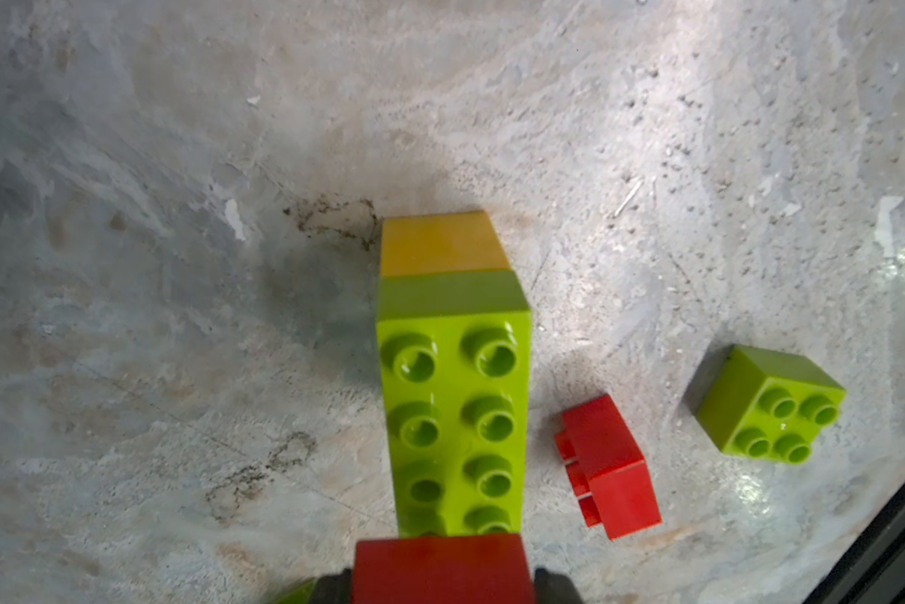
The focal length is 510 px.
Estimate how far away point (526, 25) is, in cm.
12.8
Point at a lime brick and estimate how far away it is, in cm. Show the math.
Location: (771, 402)
Opposite edges: (743, 456), (800, 355)
Size in the image = √((800 − 743)² + (456 − 355)²) = 116 px
True size ≈ 4.0 cm
Depth = focal length × true size / size in the image = 510 × 4.0 / 116 = 17.6 cm
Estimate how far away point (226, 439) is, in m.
0.184
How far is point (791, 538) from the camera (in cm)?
24.0
